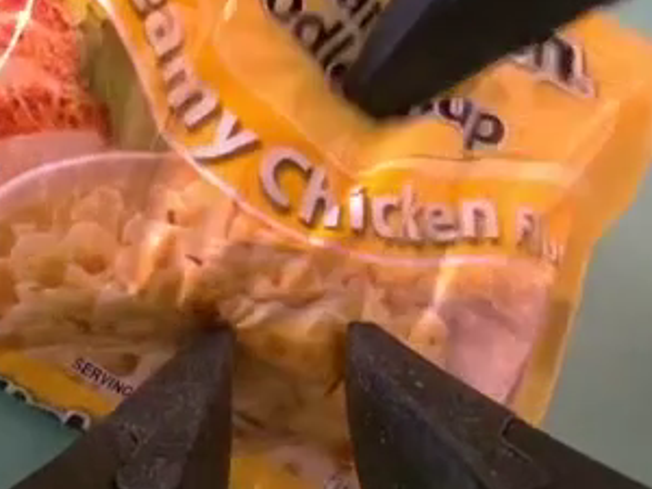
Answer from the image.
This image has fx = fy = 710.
Operator: How much more remote from the camera is pixel (640, 459) than pixel (403, 305)?
Robot: 5.4 centimetres
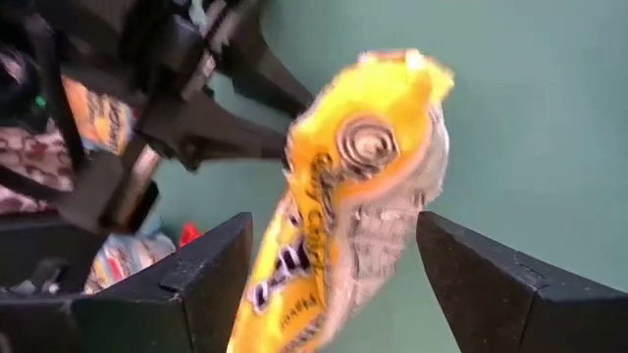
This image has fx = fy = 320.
Operator: How much more remote from the camera is pixel (355, 47) than pixel (502, 69)?
Robot: 4.4 centimetres
